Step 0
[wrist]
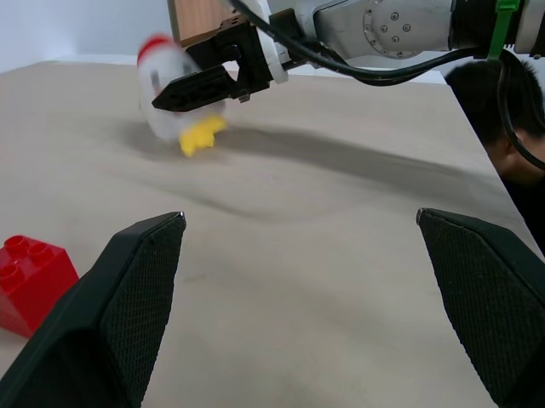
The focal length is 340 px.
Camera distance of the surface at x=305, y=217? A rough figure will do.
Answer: 243 millimeters
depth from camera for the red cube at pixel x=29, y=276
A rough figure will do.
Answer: 152 millimeters
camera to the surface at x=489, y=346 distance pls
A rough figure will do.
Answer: 69 millimeters
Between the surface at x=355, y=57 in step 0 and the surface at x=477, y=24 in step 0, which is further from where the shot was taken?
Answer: The surface at x=355, y=57 in step 0
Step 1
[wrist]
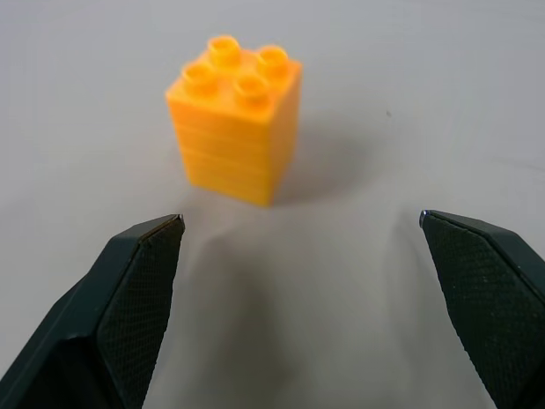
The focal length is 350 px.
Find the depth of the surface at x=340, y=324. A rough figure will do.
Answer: 98 millimeters
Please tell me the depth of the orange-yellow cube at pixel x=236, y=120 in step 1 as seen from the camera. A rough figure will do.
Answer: 95 millimeters
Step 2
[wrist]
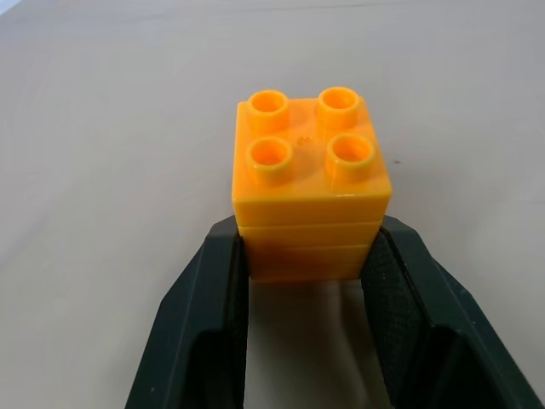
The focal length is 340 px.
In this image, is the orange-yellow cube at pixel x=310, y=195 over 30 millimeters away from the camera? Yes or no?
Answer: Yes
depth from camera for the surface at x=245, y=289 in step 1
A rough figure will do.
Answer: 104 millimeters
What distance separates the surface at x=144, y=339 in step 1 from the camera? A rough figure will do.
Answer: 69 millimeters
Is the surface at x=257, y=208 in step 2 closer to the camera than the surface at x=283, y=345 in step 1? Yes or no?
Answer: Yes
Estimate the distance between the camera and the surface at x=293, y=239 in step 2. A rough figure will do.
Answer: 77 millimeters
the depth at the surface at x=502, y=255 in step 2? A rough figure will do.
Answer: 95 millimeters
